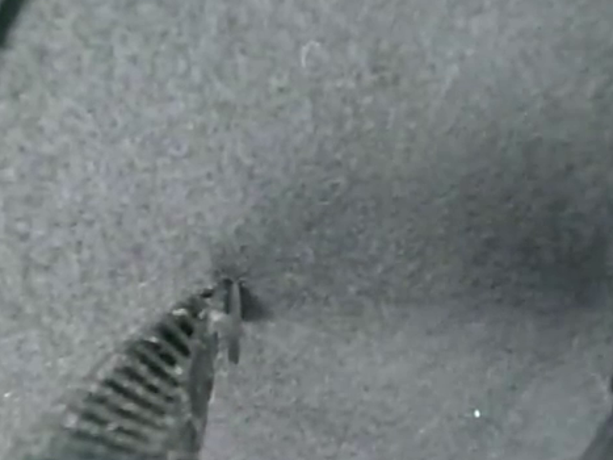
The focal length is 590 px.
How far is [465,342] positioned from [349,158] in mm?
46

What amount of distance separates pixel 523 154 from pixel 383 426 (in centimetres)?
6.6

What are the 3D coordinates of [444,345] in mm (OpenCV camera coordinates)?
(28, 23, 122)

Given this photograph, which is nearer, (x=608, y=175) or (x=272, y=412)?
(x=608, y=175)

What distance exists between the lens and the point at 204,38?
9.3 centimetres

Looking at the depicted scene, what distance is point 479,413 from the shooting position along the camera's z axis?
0.430 feet

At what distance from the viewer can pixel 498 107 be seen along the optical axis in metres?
0.10

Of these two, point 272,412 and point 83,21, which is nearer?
point 83,21

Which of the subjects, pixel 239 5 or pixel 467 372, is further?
pixel 467 372

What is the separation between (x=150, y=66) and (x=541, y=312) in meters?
0.09

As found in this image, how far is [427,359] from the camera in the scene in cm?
12.4

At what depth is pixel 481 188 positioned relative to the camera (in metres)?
0.11

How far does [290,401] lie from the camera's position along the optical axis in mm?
129

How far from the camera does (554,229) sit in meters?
0.11

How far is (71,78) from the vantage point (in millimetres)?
96

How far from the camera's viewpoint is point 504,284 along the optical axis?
0.12 meters

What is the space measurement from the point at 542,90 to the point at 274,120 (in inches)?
1.71

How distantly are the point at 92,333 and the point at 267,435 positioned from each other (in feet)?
0.15

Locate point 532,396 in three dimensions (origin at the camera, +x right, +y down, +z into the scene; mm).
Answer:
(47, 35, 129)

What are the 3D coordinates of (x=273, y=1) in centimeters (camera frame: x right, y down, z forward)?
(-0.5, -3.5, 9.1)
